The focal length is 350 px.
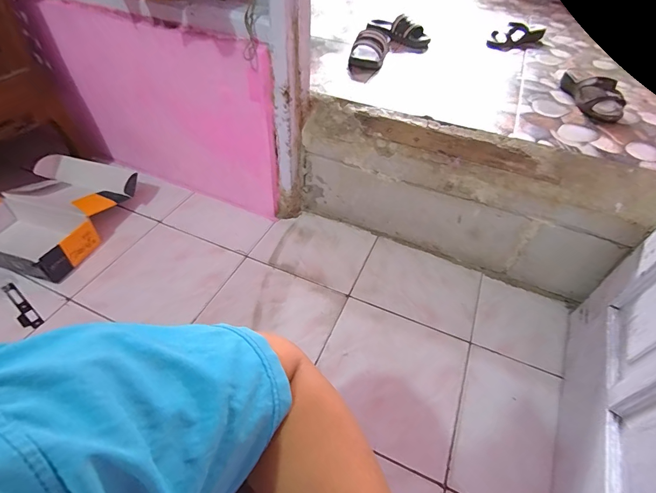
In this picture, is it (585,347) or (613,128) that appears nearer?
(585,347)

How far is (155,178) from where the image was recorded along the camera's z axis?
46.48 inches

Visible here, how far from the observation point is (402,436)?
665 mm

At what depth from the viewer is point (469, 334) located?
80.4 cm

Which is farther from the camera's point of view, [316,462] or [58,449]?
[316,462]

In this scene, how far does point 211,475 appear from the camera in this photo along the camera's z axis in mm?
194

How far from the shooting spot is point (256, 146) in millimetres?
934

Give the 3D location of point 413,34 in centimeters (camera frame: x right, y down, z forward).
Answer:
(28.7, -71.1, 116.4)

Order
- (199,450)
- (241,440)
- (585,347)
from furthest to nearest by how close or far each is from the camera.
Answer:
(585,347) > (241,440) > (199,450)

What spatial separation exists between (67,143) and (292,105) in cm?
76.6

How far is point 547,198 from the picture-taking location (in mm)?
745

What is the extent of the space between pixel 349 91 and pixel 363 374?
736 mm

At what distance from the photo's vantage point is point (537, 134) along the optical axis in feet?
2.619

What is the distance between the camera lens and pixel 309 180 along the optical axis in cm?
100.7

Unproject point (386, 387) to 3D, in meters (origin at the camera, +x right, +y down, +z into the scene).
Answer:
(0.121, 0.289, 0.714)

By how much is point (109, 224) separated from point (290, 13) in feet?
2.477

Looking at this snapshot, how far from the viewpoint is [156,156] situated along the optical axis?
1.171 metres

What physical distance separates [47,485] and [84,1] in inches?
45.53

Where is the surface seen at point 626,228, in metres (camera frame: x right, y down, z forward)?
(0.618, -0.036, 0.720)

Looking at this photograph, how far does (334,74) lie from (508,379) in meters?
0.902

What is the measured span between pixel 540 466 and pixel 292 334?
0.531 metres

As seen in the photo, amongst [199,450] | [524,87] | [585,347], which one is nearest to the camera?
[199,450]

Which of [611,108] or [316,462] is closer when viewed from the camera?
[316,462]
